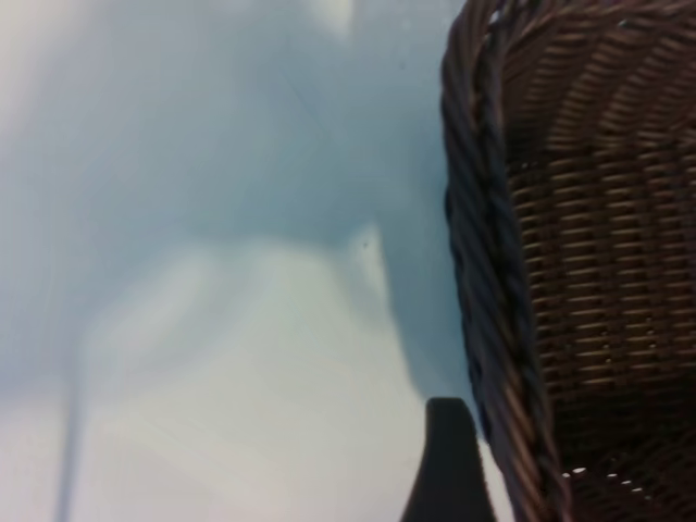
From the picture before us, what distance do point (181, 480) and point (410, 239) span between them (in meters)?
0.125

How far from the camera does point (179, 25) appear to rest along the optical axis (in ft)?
0.710

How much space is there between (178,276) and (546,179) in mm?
150

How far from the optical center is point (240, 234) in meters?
0.216

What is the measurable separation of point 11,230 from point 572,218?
0.211 metres

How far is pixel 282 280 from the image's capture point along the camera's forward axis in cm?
21.8

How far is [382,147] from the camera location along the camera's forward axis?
0.760 feet

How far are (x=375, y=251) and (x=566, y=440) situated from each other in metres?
0.106

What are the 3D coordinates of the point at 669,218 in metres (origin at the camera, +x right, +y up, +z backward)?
(0.133, 0.012, -0.239)

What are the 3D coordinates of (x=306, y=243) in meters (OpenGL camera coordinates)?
(-0.019, 0.001, -0.221)

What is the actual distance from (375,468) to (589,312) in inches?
4.20

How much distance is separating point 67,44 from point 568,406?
23.5 centimetres

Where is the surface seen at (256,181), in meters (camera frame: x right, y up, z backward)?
(-0.038, 0.025, -0.219)

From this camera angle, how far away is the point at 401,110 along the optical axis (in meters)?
0.235

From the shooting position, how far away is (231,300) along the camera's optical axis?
0.213 meters

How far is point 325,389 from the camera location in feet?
0.719

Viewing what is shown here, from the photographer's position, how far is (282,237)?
21.9 centimetres

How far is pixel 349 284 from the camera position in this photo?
0.224 metres
